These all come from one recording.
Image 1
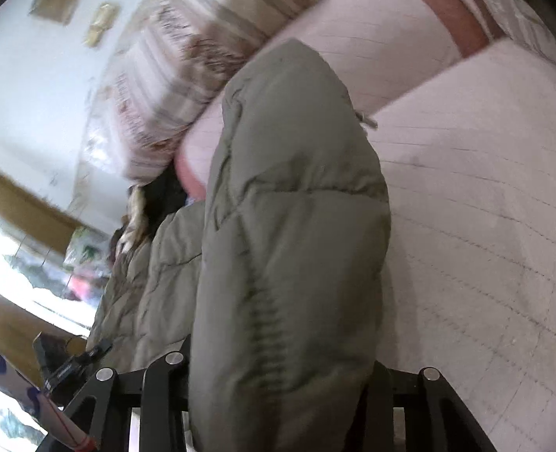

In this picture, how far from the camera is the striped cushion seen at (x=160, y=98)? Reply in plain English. 450mm from the camera.
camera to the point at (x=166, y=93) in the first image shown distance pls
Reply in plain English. Depth: 441mm.
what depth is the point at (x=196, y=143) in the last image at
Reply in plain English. 524mm or so.
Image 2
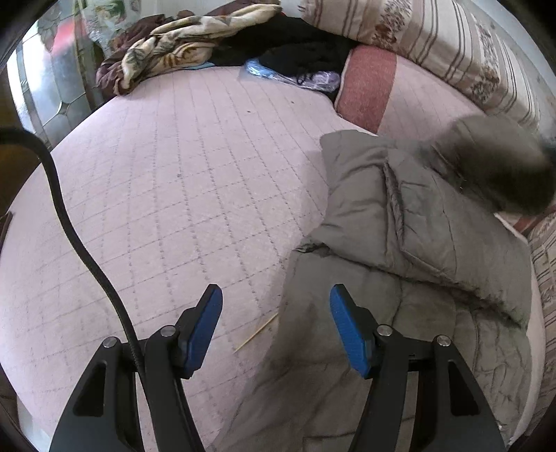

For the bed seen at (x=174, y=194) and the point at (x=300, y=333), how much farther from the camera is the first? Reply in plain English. Something like 85mm.
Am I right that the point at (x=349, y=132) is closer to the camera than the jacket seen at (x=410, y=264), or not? no
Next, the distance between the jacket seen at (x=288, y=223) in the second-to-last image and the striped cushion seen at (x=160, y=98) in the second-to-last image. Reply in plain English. It comes to 553mm.
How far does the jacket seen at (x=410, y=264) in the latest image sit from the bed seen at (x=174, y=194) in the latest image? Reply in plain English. Approximately 249mm.
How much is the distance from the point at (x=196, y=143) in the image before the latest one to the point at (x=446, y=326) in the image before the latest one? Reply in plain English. 570mm
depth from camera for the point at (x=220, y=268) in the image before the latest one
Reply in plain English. It's about 72mm away.
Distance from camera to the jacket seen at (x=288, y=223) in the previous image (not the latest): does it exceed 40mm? yes
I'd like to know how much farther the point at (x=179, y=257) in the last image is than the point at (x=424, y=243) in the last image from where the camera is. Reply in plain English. Something like 31mm.
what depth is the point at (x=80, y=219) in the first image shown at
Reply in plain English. It's roughly 1017mm from the lens.
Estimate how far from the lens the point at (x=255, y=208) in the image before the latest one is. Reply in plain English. Its depth is about 78mm.
